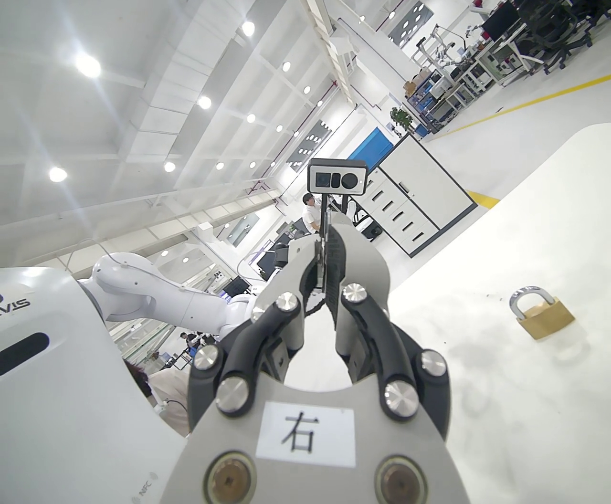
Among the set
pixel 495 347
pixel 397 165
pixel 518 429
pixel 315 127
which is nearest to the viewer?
pixel 518 429

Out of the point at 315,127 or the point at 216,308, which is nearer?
the point at 216,308

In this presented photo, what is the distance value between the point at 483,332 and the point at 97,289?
0.69 metres

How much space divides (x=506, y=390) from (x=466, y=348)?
7.2cm

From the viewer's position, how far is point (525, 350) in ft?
0.72

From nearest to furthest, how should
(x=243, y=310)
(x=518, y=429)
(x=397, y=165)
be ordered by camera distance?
(x=518, y=429) → (x=243, y=310) → (x=397, y=165)

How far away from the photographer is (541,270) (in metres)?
0.27

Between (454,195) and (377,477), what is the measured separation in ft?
8.12

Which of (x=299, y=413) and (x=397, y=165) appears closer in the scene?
(x=299, y=413)

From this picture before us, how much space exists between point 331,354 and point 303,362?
11.1 cm

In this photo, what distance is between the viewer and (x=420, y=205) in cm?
216.3

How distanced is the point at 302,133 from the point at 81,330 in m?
7.42

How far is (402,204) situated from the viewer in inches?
86.21

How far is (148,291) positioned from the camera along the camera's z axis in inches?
20.24

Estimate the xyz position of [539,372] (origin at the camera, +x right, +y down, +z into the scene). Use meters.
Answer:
(0.216, 0.125, 0.193)

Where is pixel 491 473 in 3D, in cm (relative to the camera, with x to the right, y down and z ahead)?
(15.4, 19.7, 16.6)

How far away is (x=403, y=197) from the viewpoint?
2.18m

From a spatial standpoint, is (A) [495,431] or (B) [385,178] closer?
(A) [495,431]

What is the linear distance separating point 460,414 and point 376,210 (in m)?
2.13

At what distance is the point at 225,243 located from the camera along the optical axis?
23.485ft

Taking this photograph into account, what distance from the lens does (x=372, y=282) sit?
0.10 meters

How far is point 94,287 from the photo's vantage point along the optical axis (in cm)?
45.5

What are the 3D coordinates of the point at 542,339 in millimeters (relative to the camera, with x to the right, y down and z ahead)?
(236, 101, 212)
